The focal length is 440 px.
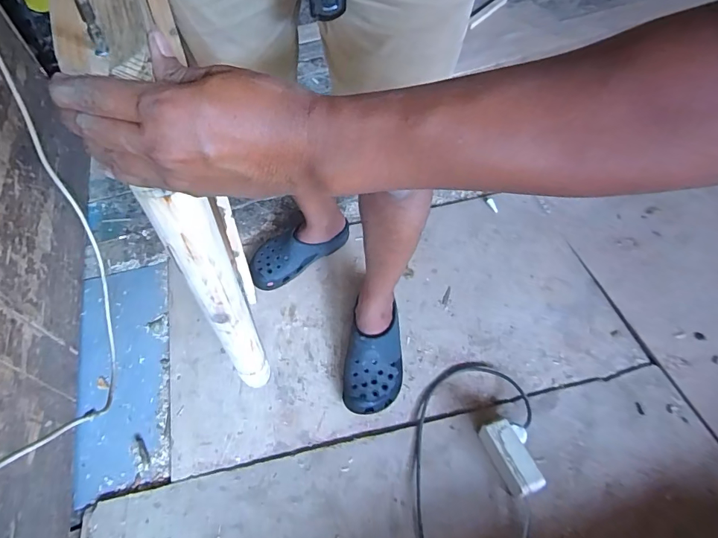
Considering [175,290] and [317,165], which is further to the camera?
[175,290]

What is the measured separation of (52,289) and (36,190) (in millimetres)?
206

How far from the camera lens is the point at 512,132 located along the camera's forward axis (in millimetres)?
195

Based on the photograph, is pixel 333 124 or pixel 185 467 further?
pixel 185 467

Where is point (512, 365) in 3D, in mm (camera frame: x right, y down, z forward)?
(292, 183, 898)

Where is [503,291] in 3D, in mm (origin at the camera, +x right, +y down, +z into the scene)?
(308, 43, 985)

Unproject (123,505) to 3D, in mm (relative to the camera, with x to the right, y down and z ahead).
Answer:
(-400, 397, 736)

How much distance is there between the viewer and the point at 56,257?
83.4 cm

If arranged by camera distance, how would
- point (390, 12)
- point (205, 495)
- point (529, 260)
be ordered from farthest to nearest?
point (529, 260), point (205, 495), point (390, 12)

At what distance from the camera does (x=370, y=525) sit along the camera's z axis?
2.407ft

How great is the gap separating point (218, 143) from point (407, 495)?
2.327ft

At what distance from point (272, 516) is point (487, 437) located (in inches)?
15.08

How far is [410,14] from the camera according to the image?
0.38 meters

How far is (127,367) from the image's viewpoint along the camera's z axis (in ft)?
2.83

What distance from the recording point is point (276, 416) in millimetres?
824

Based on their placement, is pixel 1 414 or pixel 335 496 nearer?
pixel 1 414

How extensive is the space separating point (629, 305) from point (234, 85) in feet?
3.25

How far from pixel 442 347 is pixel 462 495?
25.9cm

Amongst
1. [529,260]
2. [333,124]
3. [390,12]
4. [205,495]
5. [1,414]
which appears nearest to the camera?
[333,124]

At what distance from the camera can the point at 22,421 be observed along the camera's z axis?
63.2 centimetres

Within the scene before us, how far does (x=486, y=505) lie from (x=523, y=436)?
0.405 feet

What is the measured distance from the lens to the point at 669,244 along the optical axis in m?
1.03

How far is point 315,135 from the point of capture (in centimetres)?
21.8
